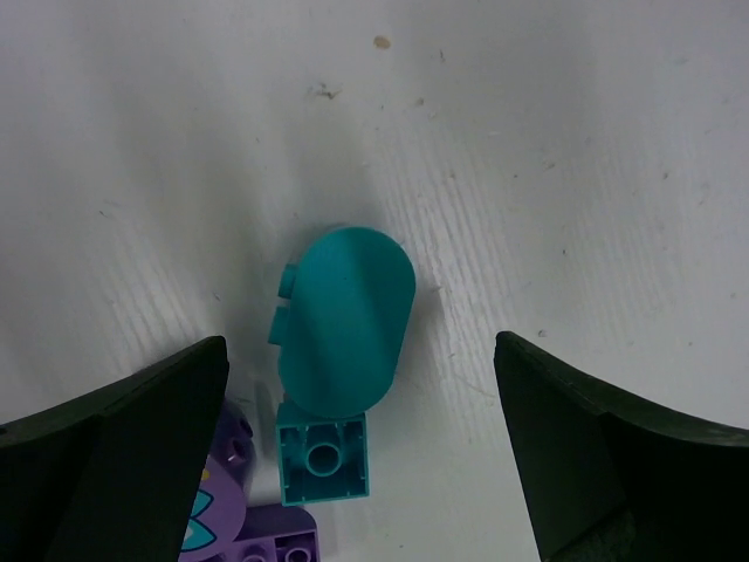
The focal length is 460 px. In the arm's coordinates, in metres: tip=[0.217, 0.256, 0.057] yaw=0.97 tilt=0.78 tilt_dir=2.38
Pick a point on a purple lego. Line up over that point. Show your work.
Purple lego: pixel (219, 506)
Where the gripper would land: (360, 344)
Offset right in the image ~ -0.047 m
Offset up in the image ~ -0.053 m
Image right, in the arm's axes = (cos(yaw), sin(yaw)) = (cos(0.97), sin(0.97)) = (0.565, 0.825)
Image up, in the arm's axes = (-sin(yaw), cos(yaw)) = (-0.825, 0.565)
Move = offset right * image right + offset up * image up = -0.047 * (0.565, 0.825) + (-0.053) * (-0.825, 0.565) = (0.017, -0.069) m
Target = tip + move = (0.217, 0.256) + (0.017, -0.069) = (0.234, 0.187) m
Distance to move = sqrt(0.017**2 + (-0.069)**2) = 0.071 m
Lined up before moving (within 0.02 m)? 0.071 >= 0.02, so no
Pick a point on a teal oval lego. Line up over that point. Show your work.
Teal oval lego: pixel (339, 333)
Where the gripper would land: (360, 344)
Offset right in the image ~ -0.006 m
Offset up in the image ~ 0.004 m
Image right, in the arm's axes = (cos(yaw), sin(yaw)) = (cos(0.97), sin(0.97)) = (0.565, 0.825)
Image up, in the arm's axes = (-sin(yaw), cos(yaw)) = (-0.825, 0.565)
Move = offset right * image right + offset up * image up = -0.006 * (0.565, 0.825) + 0.004 * (-0.825, 0.565) = (-0.007, -0.003) m
Target = tip + move = (0.217, 0.256) + (-0.007, -0.003) = (0.210, 0.253) m
Distance to move = sqrt((-0.007)**2 + (-0.003)**2) = 0.008 m
Lined up before moving (within 0.02 m)? 0.008 < 0.02, so yes
